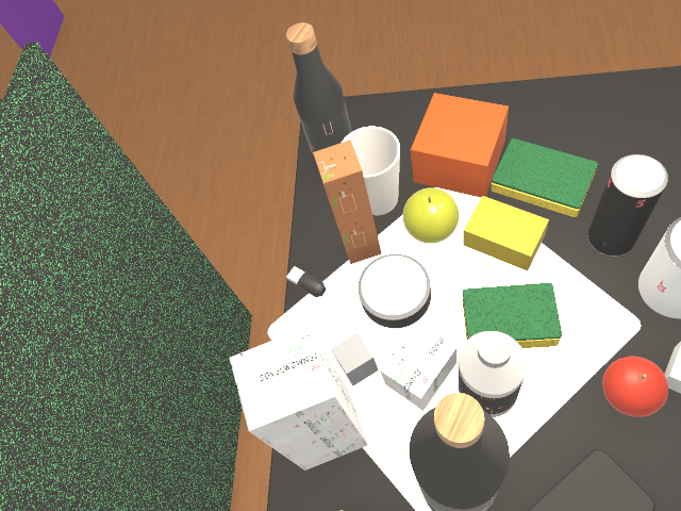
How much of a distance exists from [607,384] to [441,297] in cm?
20.4

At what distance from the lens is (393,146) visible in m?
0.736

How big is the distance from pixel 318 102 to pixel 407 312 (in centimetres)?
26.5

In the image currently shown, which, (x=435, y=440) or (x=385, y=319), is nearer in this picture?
(x=435, y=440)

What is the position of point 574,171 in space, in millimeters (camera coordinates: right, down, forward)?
(289, -103, 748)

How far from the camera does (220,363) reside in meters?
1.478

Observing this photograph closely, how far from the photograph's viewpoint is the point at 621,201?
2.033ft

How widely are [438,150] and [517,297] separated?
0.663ft

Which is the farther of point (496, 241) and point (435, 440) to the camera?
point (496, 241)

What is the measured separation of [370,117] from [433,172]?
0.159 metres

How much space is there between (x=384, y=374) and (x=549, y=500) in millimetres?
203

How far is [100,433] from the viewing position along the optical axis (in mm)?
955

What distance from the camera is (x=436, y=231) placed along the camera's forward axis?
0.717 metres

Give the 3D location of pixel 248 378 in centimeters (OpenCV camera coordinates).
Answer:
(-7.6, 10.2, 50.0)

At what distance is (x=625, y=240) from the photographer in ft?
2.221

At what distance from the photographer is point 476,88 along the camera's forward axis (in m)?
0.868

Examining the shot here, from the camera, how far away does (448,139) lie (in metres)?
0.744

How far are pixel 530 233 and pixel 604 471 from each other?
264mm

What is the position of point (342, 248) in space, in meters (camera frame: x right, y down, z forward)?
(0.002, -0.009, 0.783)

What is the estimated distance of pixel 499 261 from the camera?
0.735 m
